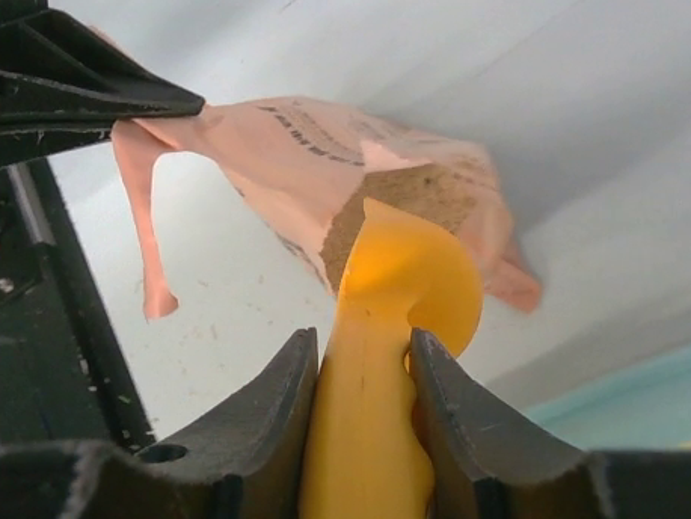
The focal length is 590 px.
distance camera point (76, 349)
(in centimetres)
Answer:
About 59.3 cm from the camera.
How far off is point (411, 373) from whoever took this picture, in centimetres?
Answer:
Approximately 12.7 cm.
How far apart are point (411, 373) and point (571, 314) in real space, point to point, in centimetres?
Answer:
Roughly 37.3 cm.
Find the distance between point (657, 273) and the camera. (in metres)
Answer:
0.448 m.
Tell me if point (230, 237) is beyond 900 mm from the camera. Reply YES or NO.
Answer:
NO
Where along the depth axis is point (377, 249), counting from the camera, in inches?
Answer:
Looks like 6.9 in.
